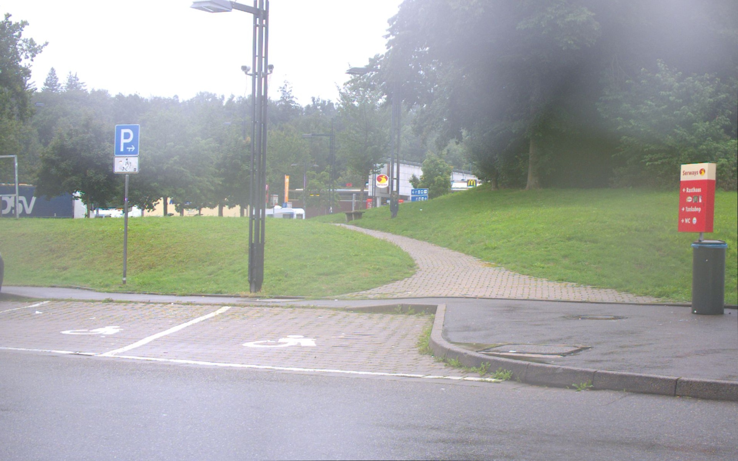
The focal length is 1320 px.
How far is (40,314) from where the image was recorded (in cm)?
2038

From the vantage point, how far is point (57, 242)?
3104 centimetres

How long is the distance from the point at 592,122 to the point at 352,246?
28.9m

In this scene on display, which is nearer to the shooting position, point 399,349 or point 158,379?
point 158,379

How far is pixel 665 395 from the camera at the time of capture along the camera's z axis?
1073 centimetres

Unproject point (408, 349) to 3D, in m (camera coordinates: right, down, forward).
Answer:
(0.47, 1.39, 14.88)

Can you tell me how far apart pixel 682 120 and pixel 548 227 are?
37.6 ft

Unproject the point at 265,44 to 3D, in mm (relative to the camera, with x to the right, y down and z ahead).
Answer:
(-1771, -3169, 23136)

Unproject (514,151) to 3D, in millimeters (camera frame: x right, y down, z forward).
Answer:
(5669, -2846, 50555)

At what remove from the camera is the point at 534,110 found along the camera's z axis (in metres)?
48.6

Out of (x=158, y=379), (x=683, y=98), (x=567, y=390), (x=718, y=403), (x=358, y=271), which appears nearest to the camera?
(x=718, y=403)

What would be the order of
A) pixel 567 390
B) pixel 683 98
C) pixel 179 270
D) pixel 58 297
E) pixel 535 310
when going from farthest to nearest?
1. pixel 683 98
2. pixel 179 270
3. pixel 58 297
4. pixel 535 310
5. pixel 567 390

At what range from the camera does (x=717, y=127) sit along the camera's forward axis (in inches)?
1557

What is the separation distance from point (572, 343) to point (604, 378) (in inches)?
113

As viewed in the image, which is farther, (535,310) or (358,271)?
(358,271)

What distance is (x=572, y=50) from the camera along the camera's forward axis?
145ft

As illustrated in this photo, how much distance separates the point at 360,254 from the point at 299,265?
1.39m

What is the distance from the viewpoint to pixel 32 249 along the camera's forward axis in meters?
30.7

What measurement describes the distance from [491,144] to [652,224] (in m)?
24.3

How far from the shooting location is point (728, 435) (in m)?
9.13

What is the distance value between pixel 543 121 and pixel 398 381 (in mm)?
33620

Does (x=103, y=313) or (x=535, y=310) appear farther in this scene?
(x=103, y=313)

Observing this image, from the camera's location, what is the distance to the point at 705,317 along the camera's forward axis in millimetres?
17202
